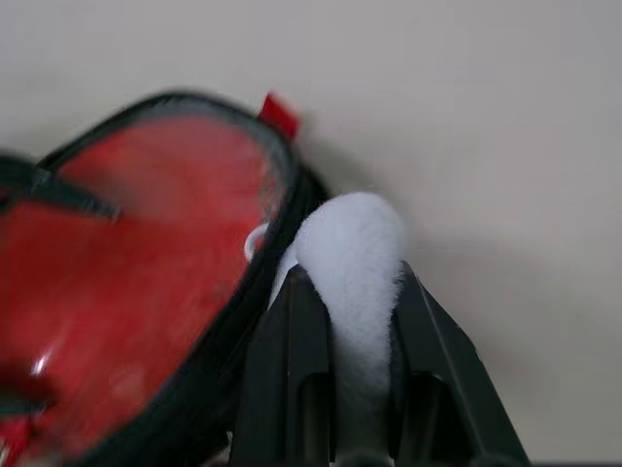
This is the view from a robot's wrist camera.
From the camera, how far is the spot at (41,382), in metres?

About 0.149 m

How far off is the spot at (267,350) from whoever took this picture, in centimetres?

About 6.3 cm

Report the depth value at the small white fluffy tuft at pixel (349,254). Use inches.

About 2.8 in

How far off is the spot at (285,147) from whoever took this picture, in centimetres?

About 17.8 cm

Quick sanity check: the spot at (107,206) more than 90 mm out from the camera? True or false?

True

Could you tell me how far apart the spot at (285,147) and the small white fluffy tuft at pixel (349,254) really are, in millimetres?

About 118 mm

